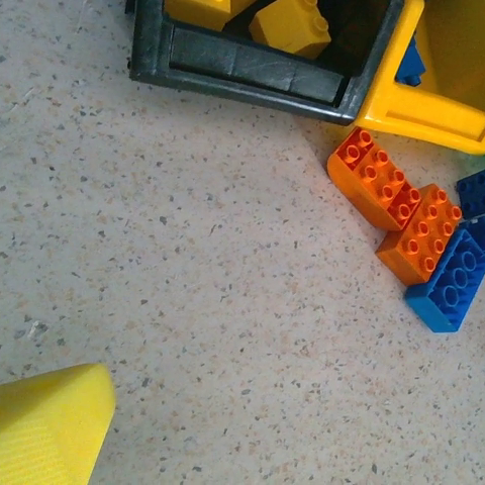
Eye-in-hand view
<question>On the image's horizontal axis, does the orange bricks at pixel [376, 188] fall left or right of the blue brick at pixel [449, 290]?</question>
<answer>left</answer>
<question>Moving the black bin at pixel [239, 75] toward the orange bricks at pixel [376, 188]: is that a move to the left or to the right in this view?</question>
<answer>right</answer>
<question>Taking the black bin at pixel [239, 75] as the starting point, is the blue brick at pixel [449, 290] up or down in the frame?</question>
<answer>down</answer>
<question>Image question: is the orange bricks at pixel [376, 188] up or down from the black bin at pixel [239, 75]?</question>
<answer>down</answer>
